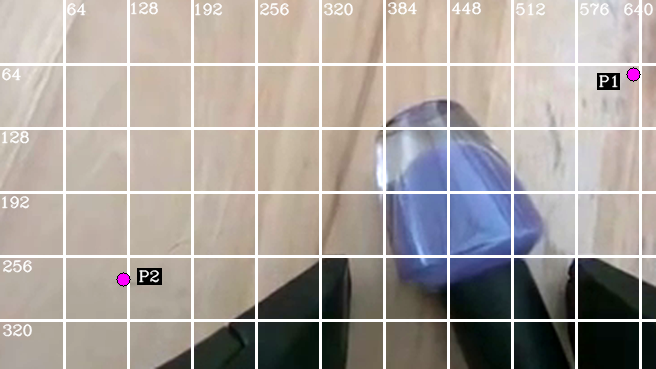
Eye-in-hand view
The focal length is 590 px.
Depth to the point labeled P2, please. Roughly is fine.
12 cm

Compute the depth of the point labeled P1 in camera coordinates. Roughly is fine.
12 cm

